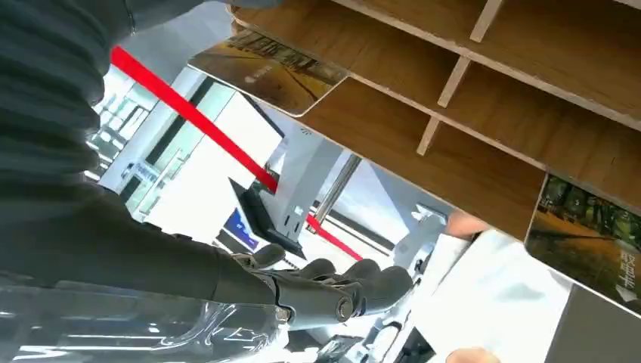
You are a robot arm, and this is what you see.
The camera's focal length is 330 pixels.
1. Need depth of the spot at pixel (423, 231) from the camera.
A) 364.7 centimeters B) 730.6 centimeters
A) 364.7 centimeters
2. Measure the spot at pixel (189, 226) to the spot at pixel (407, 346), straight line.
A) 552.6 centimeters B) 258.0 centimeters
B) 258.0 centimeters
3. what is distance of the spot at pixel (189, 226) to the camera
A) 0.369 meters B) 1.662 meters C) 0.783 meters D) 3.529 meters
D) 3.529 meters
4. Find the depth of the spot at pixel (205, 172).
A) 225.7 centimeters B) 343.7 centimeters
B) 343.7 centimeters
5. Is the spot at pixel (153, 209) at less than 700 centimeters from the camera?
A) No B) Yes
B) Yes
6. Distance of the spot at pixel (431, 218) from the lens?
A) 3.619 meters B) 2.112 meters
A) 3.619 meters
